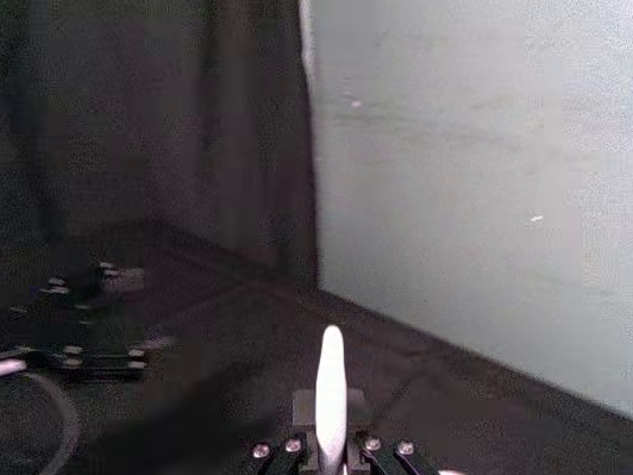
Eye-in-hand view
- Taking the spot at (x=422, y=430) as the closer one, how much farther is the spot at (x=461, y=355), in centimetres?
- 8.0 cm.
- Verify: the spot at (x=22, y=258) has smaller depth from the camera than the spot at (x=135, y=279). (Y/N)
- N.
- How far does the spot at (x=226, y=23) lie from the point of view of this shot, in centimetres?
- 78.2 cm.
